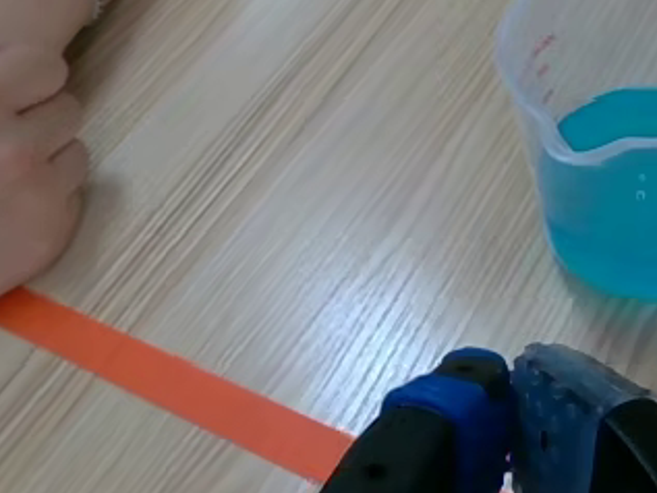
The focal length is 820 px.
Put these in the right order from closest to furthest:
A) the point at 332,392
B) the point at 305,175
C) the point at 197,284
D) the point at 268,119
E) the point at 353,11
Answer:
1. the point at 332,392
2. the point at 197,284
3. the point at 305,175
4. the point at 268,119
5. the point at 353,11

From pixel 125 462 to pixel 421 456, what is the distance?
0.220 metres

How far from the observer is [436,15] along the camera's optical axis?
40.5 cm

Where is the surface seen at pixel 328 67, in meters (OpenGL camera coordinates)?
(0.001, 0.084, -0.401)

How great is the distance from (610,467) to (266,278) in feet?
0.798

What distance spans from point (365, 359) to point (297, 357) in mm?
26

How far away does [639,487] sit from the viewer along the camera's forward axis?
3.28 inches

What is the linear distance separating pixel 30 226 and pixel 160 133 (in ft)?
0.271

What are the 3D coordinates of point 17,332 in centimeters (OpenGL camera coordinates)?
(-12.4, -3.6, -34.6)

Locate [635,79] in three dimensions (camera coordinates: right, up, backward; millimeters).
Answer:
(109, 60, -288)

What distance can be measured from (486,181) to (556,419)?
9.15 inches

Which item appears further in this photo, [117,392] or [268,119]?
[268,119]

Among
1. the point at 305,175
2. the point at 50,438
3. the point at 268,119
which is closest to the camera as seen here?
the point at 50,438

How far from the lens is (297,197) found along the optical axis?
0.350m

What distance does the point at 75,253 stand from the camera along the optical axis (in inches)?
14.43

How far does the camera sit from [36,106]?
357mm

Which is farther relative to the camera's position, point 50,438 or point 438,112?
point 438,112

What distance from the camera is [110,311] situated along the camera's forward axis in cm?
33.9

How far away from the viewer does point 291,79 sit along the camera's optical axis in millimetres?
403

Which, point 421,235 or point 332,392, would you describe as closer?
point 332,392

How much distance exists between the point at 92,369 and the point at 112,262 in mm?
53

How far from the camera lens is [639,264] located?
247 millimetres

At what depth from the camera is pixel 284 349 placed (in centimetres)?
30.1
